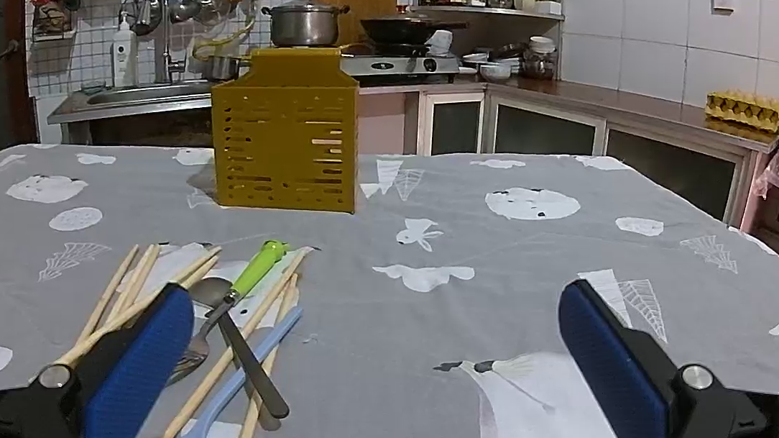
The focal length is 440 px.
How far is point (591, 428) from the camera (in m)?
0.175
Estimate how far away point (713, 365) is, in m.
0.200
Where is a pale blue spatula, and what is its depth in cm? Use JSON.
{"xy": [200, 437], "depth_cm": 17.1}
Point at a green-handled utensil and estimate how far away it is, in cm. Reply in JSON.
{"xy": [258, 272], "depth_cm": 32.2}
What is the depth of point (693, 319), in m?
0.249
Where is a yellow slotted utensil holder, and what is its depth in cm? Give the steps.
Pixel: (287, 142)
Edges: (212, 129), (357, 130)
Span in the image = √((357 − 212)² + (130 − 129)²) = 145 px
Real span ≈ 15.4 cm
Distance from the camera = focal length × real span ÷ span in the image = 440 × 15.4 ÷ 145 = 46.7 cm
